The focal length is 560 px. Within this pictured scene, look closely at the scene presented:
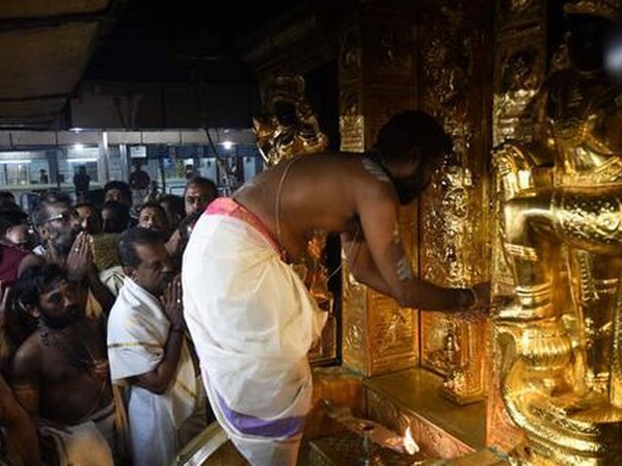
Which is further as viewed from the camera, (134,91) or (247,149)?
(247,149)

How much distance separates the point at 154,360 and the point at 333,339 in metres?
0.97

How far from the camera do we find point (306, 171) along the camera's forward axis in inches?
76.7

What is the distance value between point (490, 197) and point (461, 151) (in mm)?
234

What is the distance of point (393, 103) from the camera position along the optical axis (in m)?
2.62

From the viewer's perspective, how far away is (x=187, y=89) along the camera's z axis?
5472mm

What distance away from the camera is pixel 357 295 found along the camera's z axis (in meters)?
2.74

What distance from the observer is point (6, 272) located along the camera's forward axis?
328 centimetres

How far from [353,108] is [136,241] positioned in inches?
51.1

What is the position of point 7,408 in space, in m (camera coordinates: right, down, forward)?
(-1.12, 0.65, 2.06)

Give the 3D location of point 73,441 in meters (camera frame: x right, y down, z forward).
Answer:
(-1.01, 0.89, 2.35)

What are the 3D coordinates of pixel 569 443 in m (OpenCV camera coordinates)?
(0.64, 0.52, 1.38)

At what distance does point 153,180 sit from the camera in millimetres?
10166

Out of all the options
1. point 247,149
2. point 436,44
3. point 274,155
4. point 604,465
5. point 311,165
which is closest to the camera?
point 604,465

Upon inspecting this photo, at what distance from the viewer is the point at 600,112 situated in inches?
56.1

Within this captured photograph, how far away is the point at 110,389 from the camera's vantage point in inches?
113

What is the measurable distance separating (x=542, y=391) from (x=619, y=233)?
490mm

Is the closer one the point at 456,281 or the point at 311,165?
the point at 311,165

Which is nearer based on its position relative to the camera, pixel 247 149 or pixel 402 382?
pixel 402 382

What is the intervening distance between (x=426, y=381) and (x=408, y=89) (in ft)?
4.58

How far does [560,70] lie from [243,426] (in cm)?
157

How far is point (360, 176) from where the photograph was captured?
1.84m

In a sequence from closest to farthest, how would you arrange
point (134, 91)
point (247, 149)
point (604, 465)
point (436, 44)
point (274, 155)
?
1. point (604, 465)
2. point (436, 44)
3. point (274, 155)
4. point (134, 91)
5. point (247, 149)
